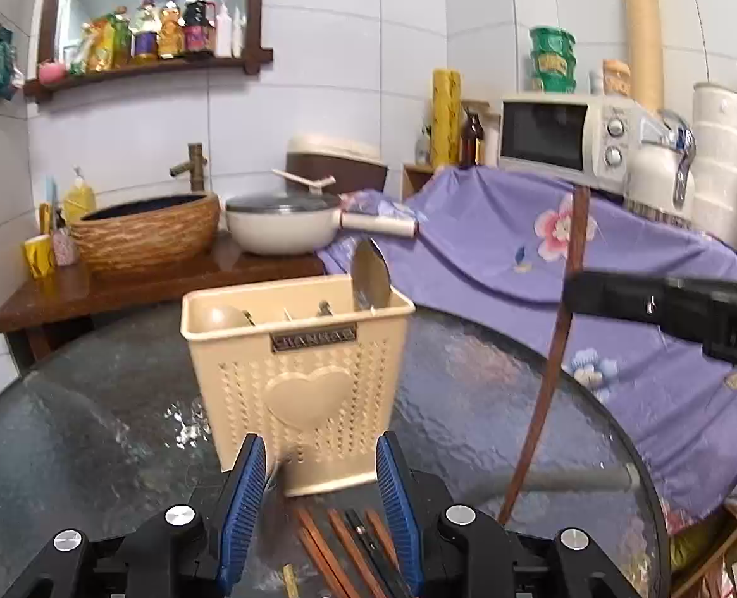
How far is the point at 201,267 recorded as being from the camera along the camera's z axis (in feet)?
2.631

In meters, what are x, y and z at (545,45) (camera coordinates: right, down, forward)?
(0.541, -0.759, 0.886)

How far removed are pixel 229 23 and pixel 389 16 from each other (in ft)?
1.952

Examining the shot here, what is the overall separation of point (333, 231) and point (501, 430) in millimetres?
641

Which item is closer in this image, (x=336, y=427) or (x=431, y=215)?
(x=336, y=427)

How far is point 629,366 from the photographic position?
1.983 feet

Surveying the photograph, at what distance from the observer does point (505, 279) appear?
0.841m

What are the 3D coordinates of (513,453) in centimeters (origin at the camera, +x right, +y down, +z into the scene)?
(14.4, 14.4, 33.7)

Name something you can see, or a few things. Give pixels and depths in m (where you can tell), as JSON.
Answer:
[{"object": "metal spoon", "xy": [369, 281], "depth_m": 0.283}, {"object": "rounded utensil", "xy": [213, 316]}]

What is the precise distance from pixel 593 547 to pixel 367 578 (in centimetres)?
20.0

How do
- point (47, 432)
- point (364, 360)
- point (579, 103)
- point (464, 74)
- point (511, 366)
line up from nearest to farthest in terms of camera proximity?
point (364, 360) < point (47, 432) < point (511, 366) < point (579, 103) < point (464, 74)

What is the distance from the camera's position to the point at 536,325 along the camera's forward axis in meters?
0.762

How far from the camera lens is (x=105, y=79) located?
0.804 m

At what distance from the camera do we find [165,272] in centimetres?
76.5

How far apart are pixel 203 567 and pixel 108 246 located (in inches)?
32.24

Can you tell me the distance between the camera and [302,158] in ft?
3.366

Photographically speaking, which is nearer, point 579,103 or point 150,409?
point 150,409

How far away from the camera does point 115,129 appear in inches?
35.55
